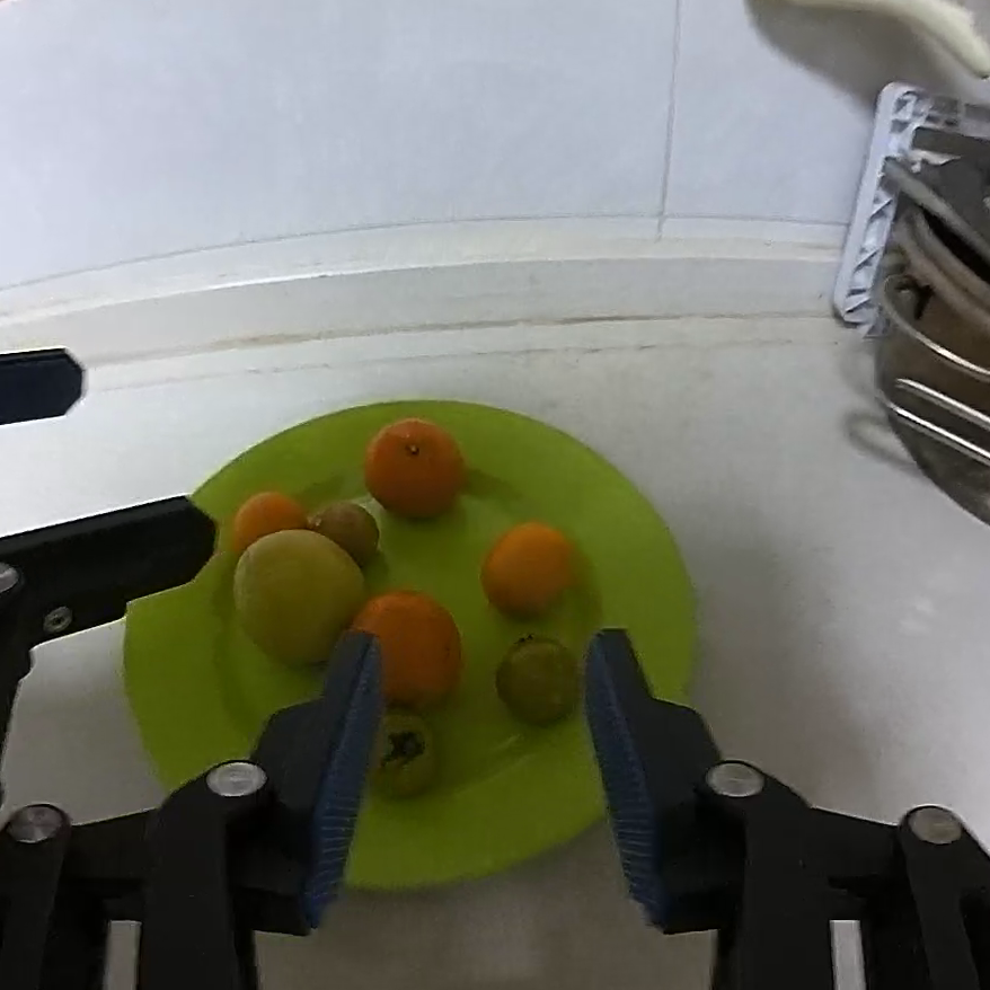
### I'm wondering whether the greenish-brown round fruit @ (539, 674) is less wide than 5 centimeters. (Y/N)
Y.

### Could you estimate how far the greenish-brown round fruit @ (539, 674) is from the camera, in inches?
Approx. 8.9 inches.

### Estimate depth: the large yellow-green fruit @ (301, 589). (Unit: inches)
Approx. 9.1 inches.

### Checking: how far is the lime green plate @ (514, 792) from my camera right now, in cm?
Approx. 20.7 centimeters.

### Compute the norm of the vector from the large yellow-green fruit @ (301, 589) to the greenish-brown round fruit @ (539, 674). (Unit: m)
Approx. 0.086 meters.

